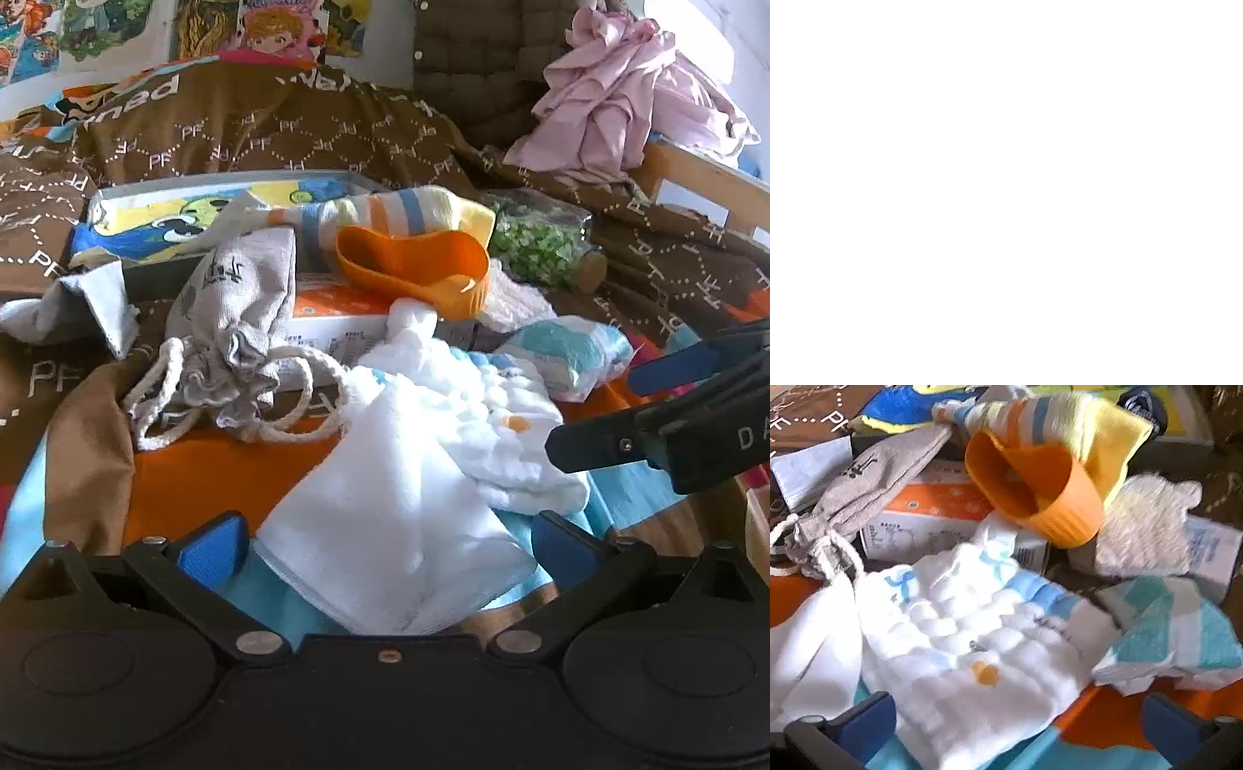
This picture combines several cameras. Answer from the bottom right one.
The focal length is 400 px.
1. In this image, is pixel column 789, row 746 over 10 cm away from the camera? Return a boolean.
false
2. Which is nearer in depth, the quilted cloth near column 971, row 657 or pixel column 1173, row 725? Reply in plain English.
Should be pixel column 1173, row 725.
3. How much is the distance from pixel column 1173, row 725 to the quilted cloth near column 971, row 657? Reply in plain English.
My estimate is 11.1 cm.
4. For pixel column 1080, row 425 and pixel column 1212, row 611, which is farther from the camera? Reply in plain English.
pixel column 1080, row 425
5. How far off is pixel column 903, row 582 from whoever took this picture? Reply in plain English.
Looks like 21.6 cm.
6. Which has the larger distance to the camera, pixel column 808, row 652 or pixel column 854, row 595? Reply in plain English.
Pixel column 854, row 595 is the more distant one.
